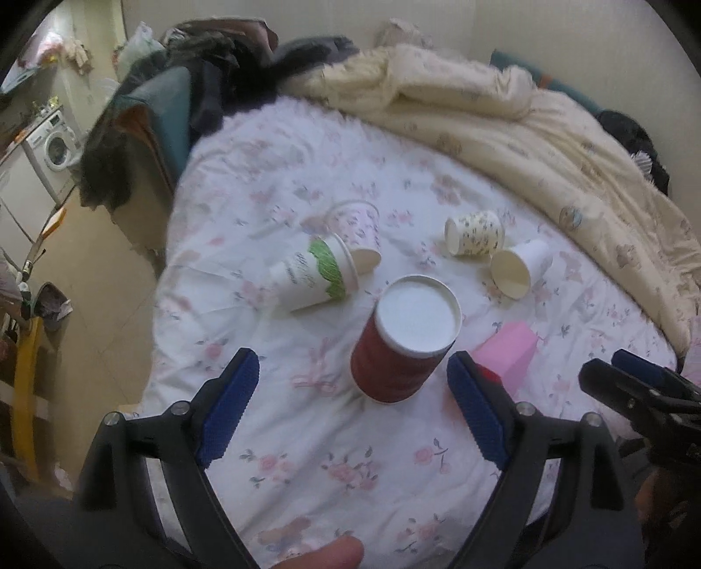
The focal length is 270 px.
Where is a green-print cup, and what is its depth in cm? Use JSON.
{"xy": [322, 273], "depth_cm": 26.8}
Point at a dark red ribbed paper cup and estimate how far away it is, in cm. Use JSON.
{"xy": [412, 327], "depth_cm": 16.7}
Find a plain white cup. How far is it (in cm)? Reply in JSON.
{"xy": [517, 267], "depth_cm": 29.9}
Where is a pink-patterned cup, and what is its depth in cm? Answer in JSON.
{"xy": [354, 220], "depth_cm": 31.1}
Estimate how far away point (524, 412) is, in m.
0.07
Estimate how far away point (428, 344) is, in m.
0.16
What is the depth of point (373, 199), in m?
0.42
